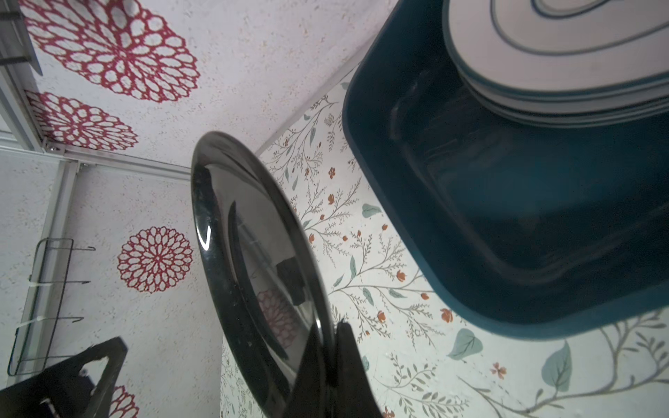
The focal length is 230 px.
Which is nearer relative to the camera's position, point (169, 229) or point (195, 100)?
point (195, 100)

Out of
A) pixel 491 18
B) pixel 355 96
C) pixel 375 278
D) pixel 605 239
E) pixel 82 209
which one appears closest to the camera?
pixel 605 239

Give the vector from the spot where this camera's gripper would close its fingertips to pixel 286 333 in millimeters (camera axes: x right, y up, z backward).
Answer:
(-25, -21, -42)

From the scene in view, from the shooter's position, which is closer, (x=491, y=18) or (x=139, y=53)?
(x=491, y=18)

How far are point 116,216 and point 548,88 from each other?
85.4cm

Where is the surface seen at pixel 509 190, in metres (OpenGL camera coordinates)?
(0.145, 0.010, -0.191)

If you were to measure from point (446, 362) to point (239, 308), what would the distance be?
191 millimetres

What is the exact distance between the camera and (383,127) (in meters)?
0.271

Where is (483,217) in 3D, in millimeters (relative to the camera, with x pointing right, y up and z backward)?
(131, -12, -202)

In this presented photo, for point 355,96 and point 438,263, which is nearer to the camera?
point 438,263

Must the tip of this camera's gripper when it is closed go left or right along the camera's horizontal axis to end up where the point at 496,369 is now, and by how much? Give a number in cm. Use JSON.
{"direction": "right", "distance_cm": 13.4}

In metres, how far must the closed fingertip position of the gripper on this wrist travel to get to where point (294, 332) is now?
0.046

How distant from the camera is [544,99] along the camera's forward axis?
14.1 cm

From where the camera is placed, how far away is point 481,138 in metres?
0.210

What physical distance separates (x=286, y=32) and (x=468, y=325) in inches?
16.66

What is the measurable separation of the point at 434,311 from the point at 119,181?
81.1 centimetres

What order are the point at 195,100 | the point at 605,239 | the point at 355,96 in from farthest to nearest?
1. the point at 195,100
2. the point at 355,96
3. the point at 605,239

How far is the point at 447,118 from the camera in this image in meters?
0.235

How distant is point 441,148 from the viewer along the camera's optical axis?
0.236m

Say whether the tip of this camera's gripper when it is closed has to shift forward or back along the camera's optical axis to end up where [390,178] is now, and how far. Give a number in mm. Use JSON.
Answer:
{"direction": "forward", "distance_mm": 128}

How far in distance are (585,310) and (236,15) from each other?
1.464 ft

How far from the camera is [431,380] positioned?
224 mm

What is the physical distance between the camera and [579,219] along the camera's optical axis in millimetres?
159

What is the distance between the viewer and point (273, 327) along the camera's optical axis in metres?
0.146

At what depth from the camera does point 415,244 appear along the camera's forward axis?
173 millimetres

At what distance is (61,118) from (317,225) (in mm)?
579

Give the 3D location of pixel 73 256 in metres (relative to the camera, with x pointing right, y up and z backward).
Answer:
(-0.606, -0.118, -0.546)
